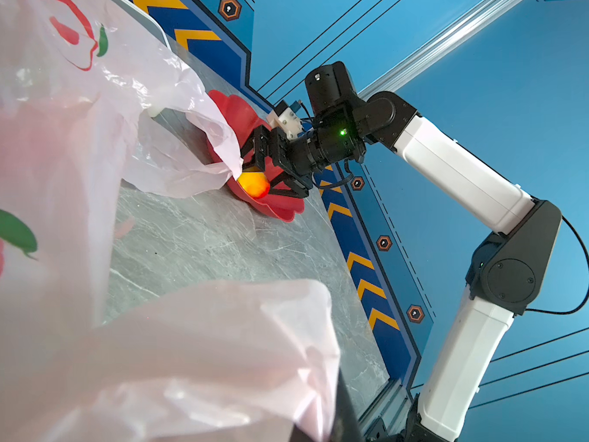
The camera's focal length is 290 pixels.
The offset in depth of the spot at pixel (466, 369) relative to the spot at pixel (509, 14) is -14.4in.
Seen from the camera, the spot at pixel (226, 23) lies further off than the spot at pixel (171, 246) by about 10.1in.
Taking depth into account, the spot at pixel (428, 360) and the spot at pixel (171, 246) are 26.8in apart.
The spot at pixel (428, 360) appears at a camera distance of 28.3in.
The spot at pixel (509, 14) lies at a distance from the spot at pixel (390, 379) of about 38.0in.
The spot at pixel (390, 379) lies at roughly 28.6in from the camera.
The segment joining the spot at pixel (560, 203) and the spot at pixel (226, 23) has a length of 32.5in.
